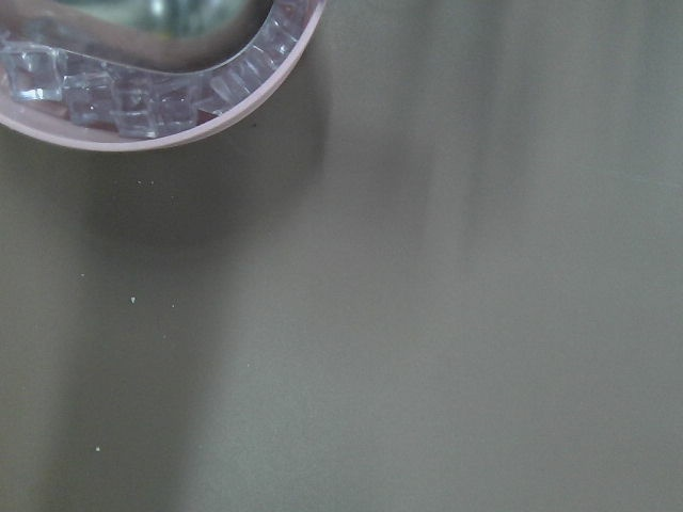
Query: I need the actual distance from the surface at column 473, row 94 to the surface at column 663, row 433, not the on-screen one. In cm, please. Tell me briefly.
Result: 26.2 centimeters or so.
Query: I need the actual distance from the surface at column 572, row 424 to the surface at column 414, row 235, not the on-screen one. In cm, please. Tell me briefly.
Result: 16.6 centimeters or so.
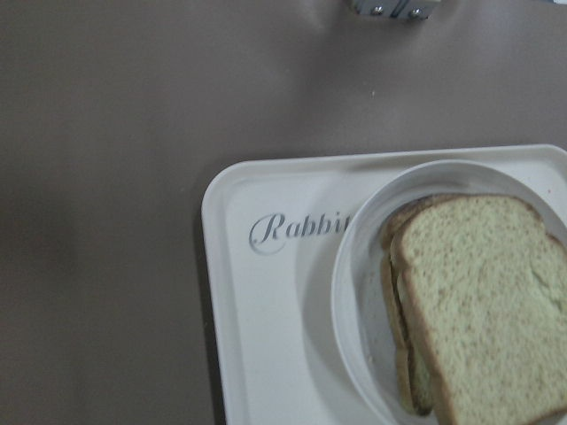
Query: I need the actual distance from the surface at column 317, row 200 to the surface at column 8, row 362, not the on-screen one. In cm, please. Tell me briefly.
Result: 21.4 centimeters or so.
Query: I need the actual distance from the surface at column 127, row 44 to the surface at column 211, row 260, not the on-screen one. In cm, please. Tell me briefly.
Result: 16.1 centimeters or so.
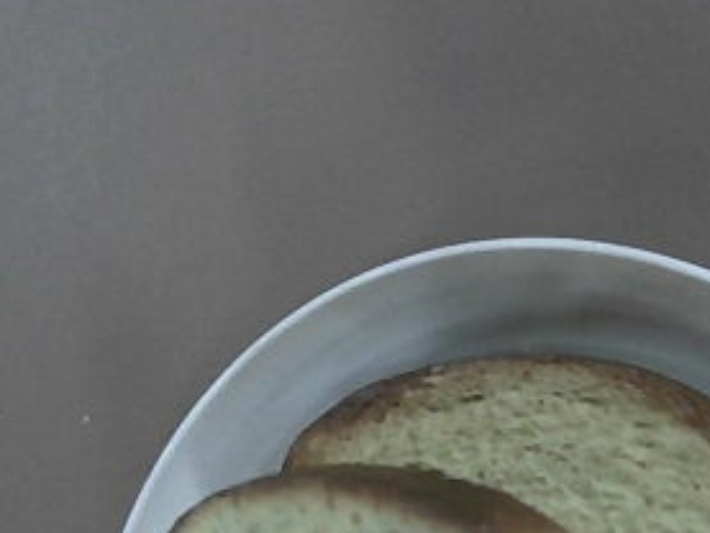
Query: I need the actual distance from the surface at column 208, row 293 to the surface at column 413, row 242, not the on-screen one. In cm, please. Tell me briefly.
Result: 5.9 centimeters or so.
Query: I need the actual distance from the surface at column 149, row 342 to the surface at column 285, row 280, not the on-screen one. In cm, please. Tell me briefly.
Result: 4.4 centimeters or so.
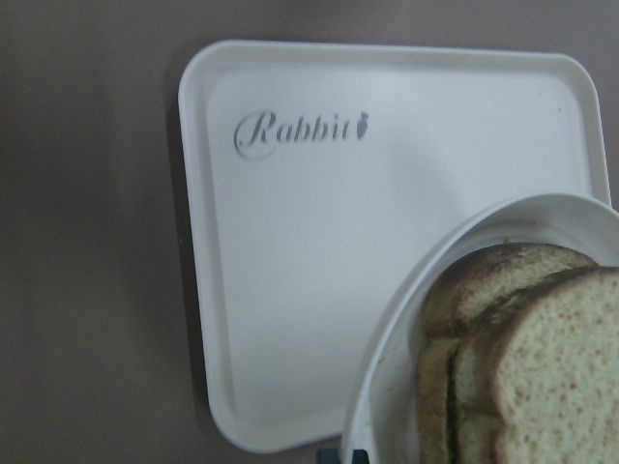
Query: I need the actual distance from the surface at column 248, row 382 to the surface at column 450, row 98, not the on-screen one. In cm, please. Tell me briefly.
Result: 22.7 centimeters or so.
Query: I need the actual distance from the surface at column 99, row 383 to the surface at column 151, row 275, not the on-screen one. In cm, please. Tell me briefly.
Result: 6.0 centimeters or so.
